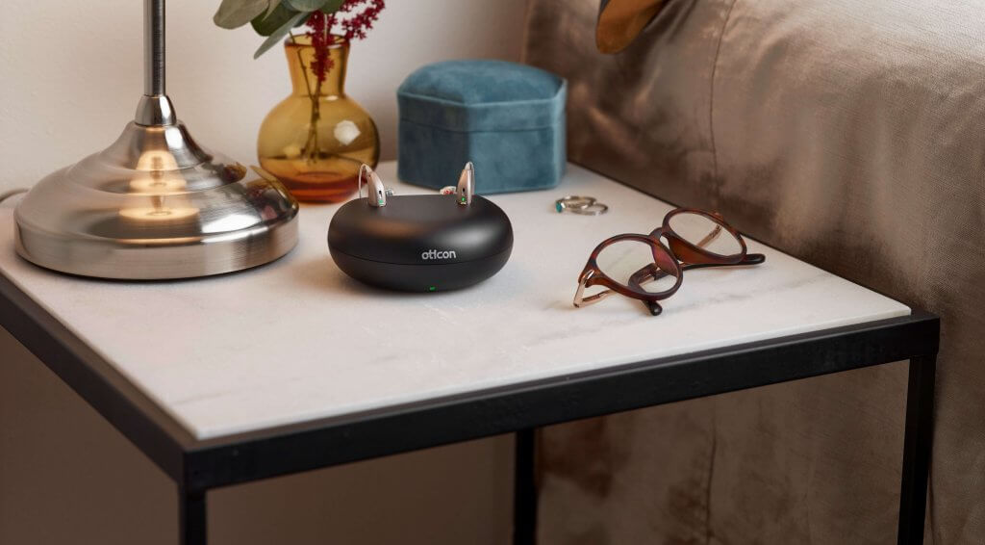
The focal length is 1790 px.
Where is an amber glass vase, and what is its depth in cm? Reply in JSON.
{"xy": [318, 128], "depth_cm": 142.1}
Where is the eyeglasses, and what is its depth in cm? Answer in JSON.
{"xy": [661, 257], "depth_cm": 125.7}
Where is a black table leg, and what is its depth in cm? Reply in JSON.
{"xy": [916, 449], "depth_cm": 124.6}
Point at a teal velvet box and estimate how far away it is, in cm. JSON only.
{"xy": [482, 125], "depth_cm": 144.2}
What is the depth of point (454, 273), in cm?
121.1
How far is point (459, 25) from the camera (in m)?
1.65
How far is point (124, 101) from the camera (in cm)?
148.7
